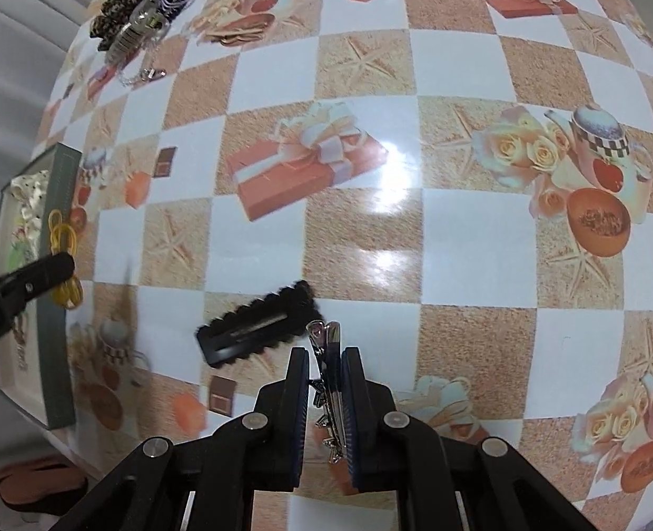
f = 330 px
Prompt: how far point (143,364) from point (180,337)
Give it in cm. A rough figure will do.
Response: approx. 5 cm

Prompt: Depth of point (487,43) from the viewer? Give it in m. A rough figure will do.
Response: approx. 0.17 m

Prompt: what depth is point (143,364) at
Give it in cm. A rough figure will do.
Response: approx. 21 cm

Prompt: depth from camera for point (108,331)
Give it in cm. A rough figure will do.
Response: approx. 22 cm

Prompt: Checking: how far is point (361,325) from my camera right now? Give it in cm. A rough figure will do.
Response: approx. 17 cm

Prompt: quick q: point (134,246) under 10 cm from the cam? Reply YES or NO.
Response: NO

